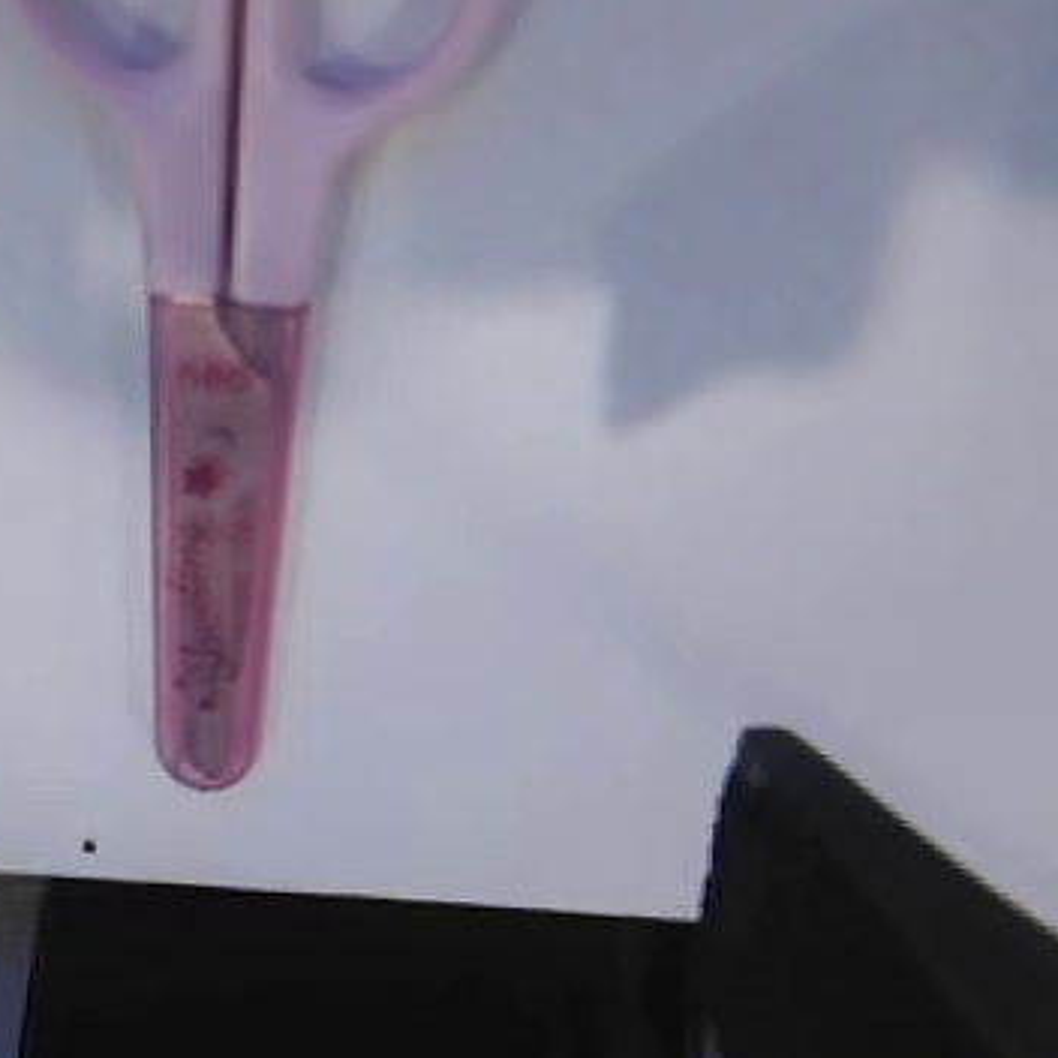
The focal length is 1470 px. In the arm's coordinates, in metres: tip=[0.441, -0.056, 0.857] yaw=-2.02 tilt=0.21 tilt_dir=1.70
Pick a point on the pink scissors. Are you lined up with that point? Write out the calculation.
Pink scissors: at (232, 256)
Going straight down, the gripper lands at: (418, 405)
Offset right in the image ≈ -0.020 m
Offset up in the image ≈ 0.019 m
Image right, in the arm's axes = (cos(yaw), sin(yaw)) = (cos(-2.02), sin(-2.02)) = (-0.434, -0.901)
Image up, in the arm's axes = (-sin(yaw), cos(yaw)) = (0.901, -0.434)
Move = offset right × image right + offset up × image up = -0.020 × (-0.434, -0.901) + 0.019 × (0.901, -0.434) = (0.026, 0.010) m
New position = tip + move = (0.441, -0.056) + (0.026, 0.010) = (0.467, -0.046) m
Distance to move = √(0.026² + 0.010²) = 0.028 m
Lined up (within 0.02 m)? 0.028 ≥ 0.02, so no
